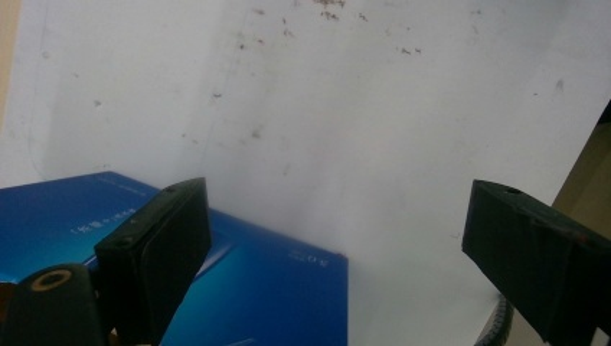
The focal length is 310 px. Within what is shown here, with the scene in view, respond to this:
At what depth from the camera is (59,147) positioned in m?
0.307

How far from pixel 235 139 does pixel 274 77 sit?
0.212 ft

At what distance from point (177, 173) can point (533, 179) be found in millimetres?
313

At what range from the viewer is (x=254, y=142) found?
0.280 meters

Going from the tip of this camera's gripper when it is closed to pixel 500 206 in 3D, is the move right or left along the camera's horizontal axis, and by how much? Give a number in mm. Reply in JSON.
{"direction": "right", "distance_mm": 40}

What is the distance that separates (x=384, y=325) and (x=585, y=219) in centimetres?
28.1

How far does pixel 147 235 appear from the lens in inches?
2.60

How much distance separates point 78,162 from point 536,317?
0.366 m

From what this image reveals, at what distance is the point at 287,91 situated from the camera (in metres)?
0.270

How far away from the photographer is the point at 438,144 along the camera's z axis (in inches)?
10.33

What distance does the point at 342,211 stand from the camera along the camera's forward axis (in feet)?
0.922

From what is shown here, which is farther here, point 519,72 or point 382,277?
point 382,277

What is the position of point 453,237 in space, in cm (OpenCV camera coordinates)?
(12.9, 5.6, 27.4)

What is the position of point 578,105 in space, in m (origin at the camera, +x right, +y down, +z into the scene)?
(0.216, -0.053, 0.246)

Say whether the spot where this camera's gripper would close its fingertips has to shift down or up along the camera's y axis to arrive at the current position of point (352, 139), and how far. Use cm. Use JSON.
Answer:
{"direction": "up", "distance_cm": 3.7}

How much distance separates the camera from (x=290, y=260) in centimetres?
24.8

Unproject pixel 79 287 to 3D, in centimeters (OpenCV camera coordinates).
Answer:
(-4.1, 2.1, 5.6)

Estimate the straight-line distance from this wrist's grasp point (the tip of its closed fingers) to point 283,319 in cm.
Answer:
10.3

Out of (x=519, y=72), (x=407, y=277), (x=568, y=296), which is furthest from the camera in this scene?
(x=407, y=277)

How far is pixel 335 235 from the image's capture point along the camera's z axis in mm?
286

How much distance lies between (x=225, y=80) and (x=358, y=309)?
24.3cm

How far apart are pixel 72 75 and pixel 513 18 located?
1.264ft

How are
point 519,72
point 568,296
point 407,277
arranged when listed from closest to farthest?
point 568,296, point 519,72, point 407,277

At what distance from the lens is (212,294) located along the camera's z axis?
181 mm

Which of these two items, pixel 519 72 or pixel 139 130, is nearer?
pixel 519 72

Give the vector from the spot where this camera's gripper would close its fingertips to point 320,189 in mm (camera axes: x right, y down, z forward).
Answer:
(4, 7, 167)

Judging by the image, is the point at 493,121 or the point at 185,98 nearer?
the point at 493,121
